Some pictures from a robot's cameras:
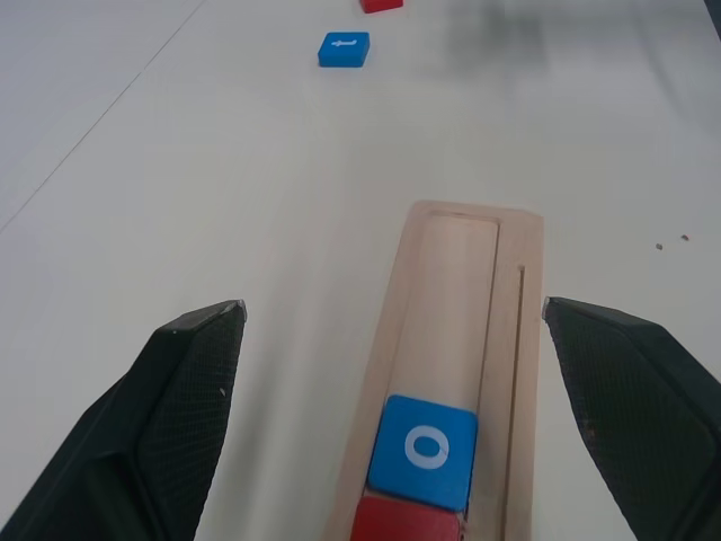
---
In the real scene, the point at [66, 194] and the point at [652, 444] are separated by 31 centimeters, point to point.
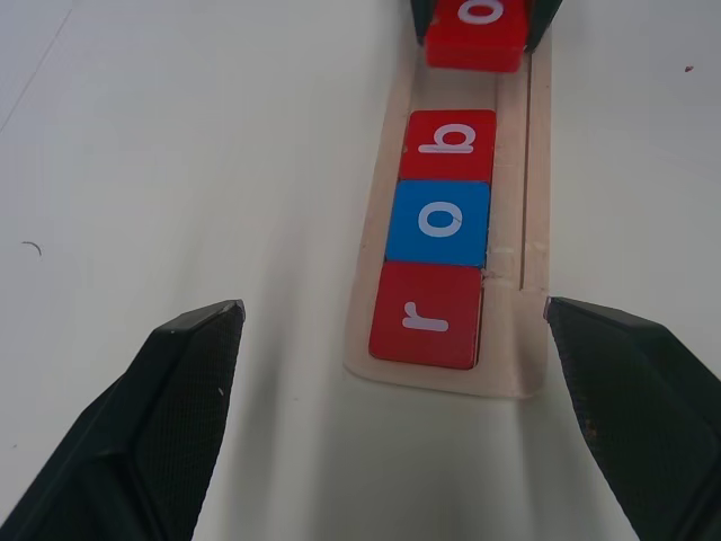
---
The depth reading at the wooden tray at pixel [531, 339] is 12 centimeters.
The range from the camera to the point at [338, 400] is 13 centimeters.
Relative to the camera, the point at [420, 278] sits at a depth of 13 centimeters.
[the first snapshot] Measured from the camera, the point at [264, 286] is 20 centimeters away.
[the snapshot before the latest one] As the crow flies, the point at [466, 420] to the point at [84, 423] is 11 centimeters.
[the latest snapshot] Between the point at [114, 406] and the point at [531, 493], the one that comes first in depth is the point at [114, 406].
